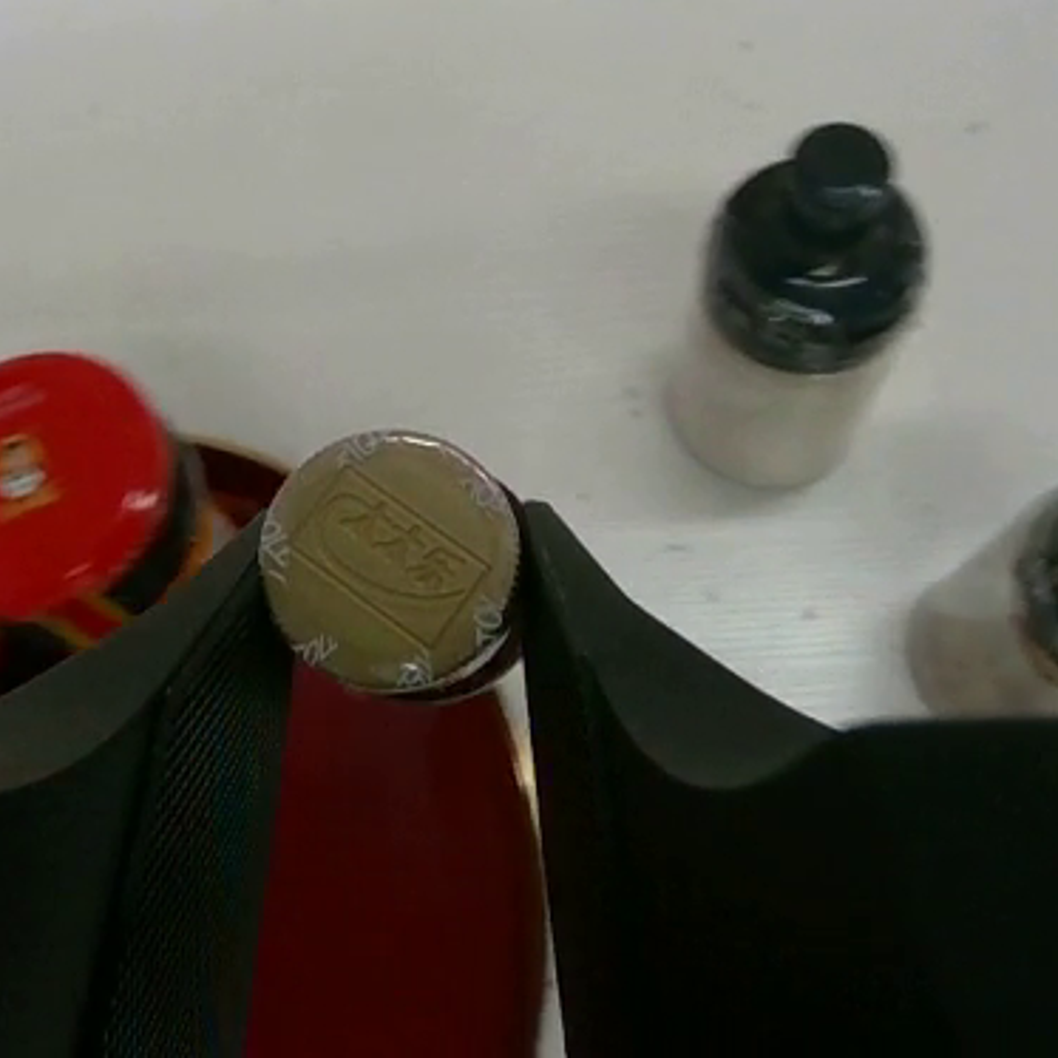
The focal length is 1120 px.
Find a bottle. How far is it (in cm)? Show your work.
Pixel: (815, 256)
Opposite edges: (705, 262), (894, 347)
Size in pixels = sqrt((894 - 705)**2 + (347 - 262)**2) = 207 px
Physical size ~ 5.4 cm
Depth = focal length * physical size / size in pixels = 1120 * 5.4 / 207 = 29.2 cm
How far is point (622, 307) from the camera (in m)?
0.417
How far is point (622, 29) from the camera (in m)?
0.472
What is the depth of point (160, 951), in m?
0.075
